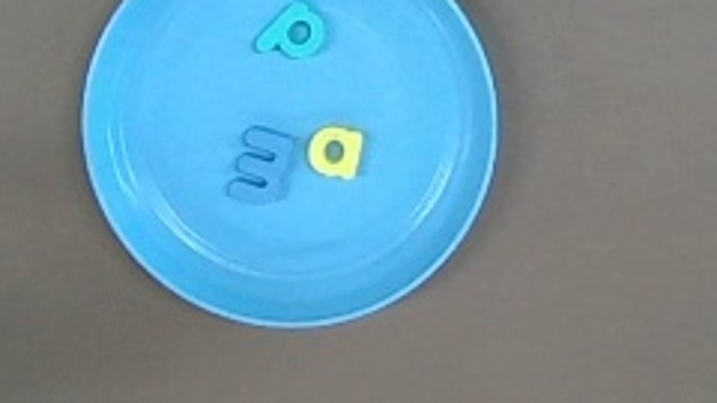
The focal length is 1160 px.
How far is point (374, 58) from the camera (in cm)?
56.4
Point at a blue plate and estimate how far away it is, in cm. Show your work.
Position in the image: (288, 85)
Edge pixels: (85, 125), (497, 125)
Size in pixels = 497 - 85 = 412 px
True size ≈ 19.7 cm
Depth = focal length × true size / size in pixels = 1160 × 19.7 / 412 = 55.5 cm
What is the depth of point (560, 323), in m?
0.59
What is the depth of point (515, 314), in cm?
59.0
